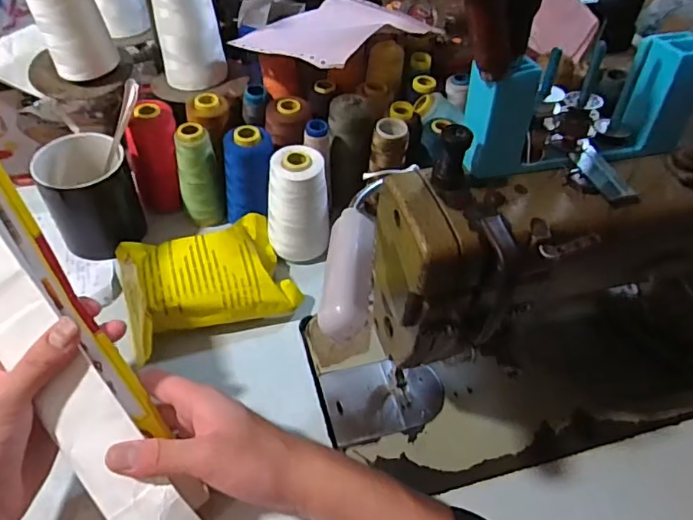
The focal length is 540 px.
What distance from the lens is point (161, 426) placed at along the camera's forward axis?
370 mm

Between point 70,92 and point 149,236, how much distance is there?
0.582 ft

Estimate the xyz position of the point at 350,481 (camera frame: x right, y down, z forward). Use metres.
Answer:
(0.003, 0.135, 0.329)

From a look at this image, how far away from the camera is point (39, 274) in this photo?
1.187 ft

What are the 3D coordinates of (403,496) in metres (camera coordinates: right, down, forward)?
(0.035, 0.144, 0.329)

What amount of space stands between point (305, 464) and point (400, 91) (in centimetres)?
43.4

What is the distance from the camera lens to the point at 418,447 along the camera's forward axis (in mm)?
426

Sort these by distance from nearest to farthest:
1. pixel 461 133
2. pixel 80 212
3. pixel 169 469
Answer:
pixel 461 133, pixel 169 469, pixel 80 212

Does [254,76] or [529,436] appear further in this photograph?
[254,76]

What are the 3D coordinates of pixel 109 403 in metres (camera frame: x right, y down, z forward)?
(-0.144, 0.087, 0.324)

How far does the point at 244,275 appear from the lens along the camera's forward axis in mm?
476

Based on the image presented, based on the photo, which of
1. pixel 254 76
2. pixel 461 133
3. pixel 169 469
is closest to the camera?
pixel 461 133

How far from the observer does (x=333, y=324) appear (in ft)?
0.792

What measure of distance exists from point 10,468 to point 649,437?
45.4 cm

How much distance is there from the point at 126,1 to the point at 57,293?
0.475m

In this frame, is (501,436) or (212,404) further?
(501,436)

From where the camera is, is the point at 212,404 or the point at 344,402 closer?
the point at 212,404

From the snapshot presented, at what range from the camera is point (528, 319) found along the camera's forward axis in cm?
48.9

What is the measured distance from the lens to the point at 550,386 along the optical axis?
0.460 metres

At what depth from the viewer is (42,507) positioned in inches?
14.84

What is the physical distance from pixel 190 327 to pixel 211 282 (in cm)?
4.4

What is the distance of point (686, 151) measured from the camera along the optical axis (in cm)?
31.2

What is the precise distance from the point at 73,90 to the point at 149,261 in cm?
23.8
